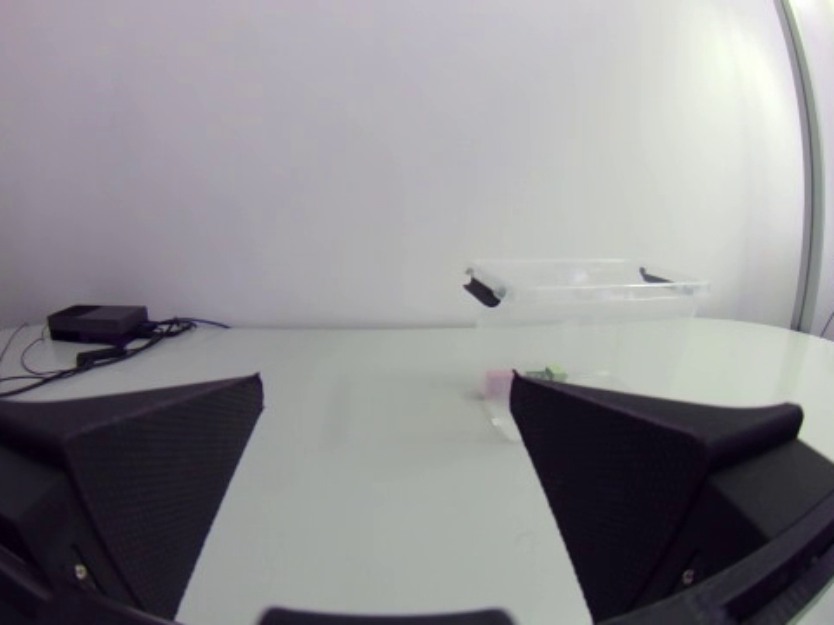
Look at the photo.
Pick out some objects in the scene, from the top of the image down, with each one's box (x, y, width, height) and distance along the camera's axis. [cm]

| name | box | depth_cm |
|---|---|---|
| clear plastic bin | [466, 259, 243, 182] | 35.6 |
| black cable | [139, 318, 57, 21] | 78.1 |

